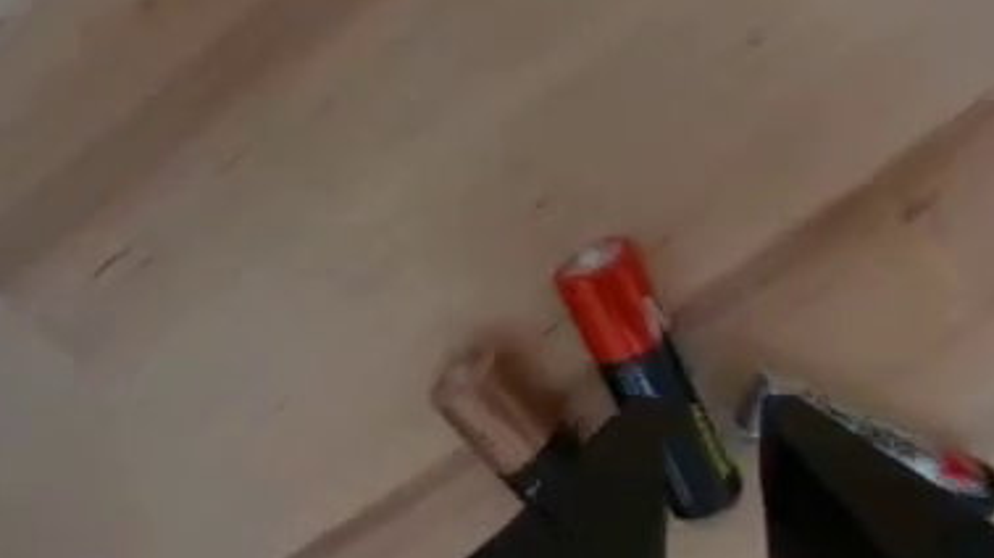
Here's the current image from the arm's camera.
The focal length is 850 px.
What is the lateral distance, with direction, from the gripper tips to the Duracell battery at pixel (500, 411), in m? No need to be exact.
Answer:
Best guess: 0.03 metres left.
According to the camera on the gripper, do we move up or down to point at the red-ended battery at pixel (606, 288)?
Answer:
Camera frame says up.
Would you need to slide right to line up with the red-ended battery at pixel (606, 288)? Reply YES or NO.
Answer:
NO
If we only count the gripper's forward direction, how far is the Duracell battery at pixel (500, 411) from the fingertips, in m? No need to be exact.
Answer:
I'd say 0.03 metres.
